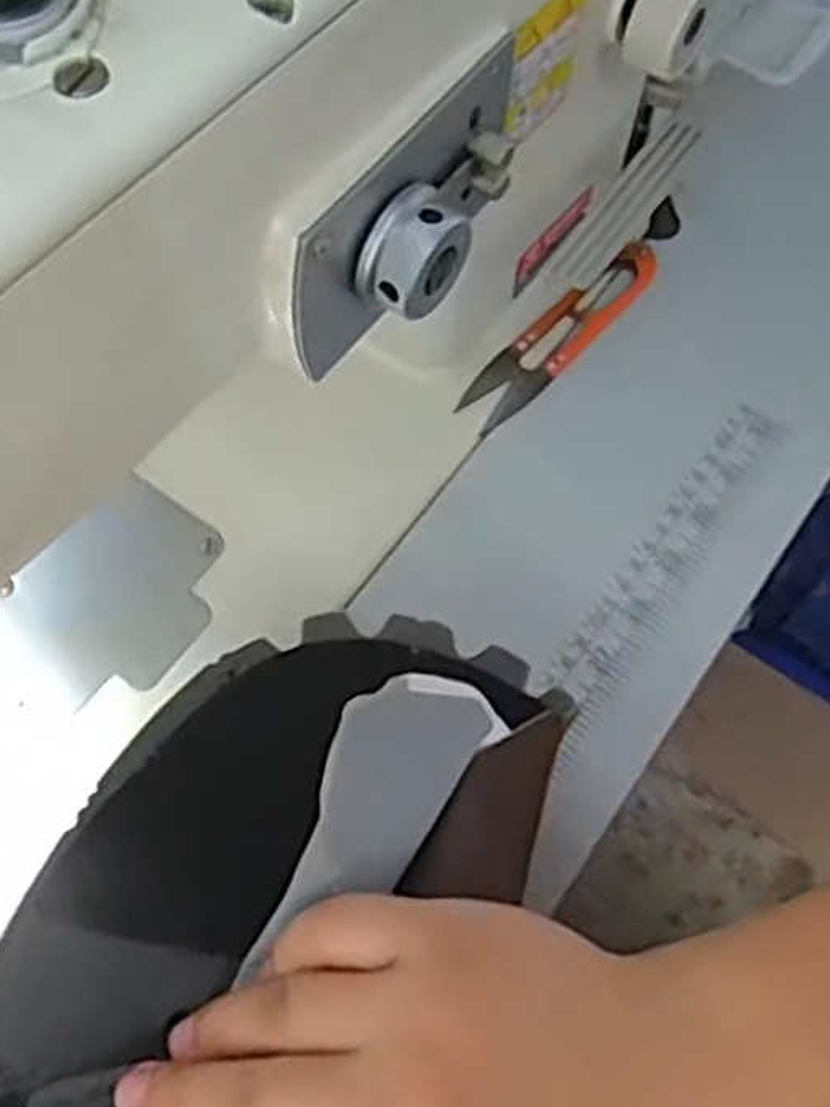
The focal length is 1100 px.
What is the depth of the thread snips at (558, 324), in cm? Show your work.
Opposite edges: (459, 411), (645, 243)
Real span: about 11.0 cm
Apparent span = sqrt((645 - 459)^2 + (411 - 243)^2) = 251 px
Distance from the camera = focal length * real span / apparent span = 1100 * 11.0 / 251 = 48.2 cm
